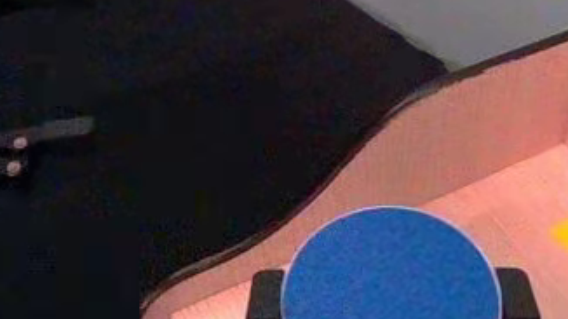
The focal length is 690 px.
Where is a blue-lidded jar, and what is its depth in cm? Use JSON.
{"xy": [391, 305], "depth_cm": 14.3}
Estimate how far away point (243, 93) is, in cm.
46.8
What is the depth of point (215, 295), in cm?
23.7
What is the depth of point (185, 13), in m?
0.557
